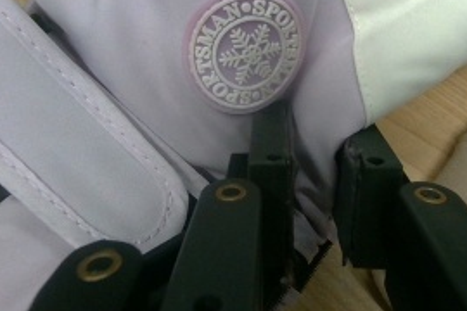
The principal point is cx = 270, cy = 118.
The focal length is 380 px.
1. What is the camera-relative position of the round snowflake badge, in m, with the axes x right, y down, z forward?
(-0.006, -0.016, 0.083)
